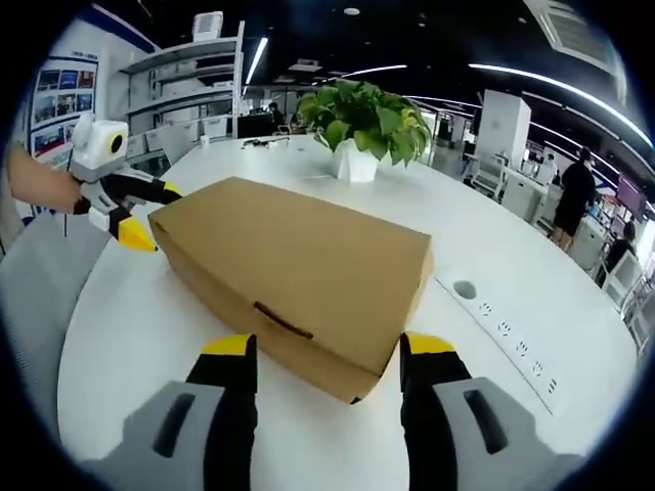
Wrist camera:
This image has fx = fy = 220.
Q: I'd like to know which is nearer the camera: point <228, 169> or point <200, 333>.
A: point <200, 333>
Q: I'd like to know which is nearer the camera: point <282, 73> or point <324, 114>.
A: point <324, 114>
Q: I'd like to know which is nearer the camera: point <177, 228> or point <322, 78>.
A: point <177, 228>
Q: How far is point <228, 169> to point <322, 78>? (Unit: centimeters)
A: 631.1 cm
